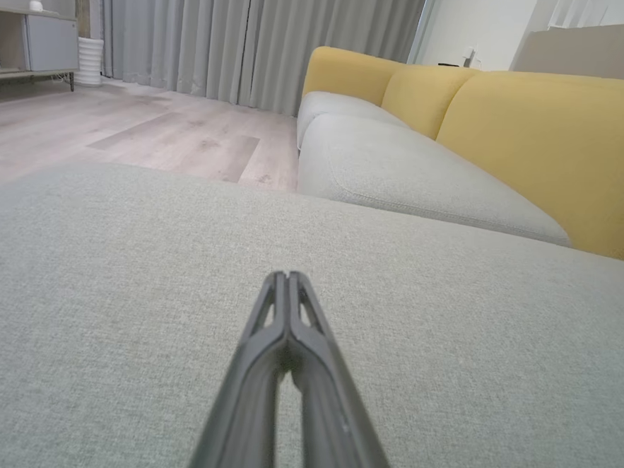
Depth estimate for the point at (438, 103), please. Along the camera's viewing axis, the point at (438, 103) is 172.0 cm out.
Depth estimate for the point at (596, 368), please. Along the camera's viewing axis, the point at (596, 368) is 26.5 cm out.
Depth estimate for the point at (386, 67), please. Along the camera's viewing axis, the point at (386, 67) is 266.8 cm out.
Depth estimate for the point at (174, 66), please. Along the camera's viewing axis, the point at (174, 66) is 332.9 cm out.
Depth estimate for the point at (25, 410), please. Along the camera's viewing axis, the point at (25, 410) is 14.5 cm out.
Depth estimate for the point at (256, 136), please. Along the camera's viewing axis, the point at (256, 136) is 239.7 cm out.
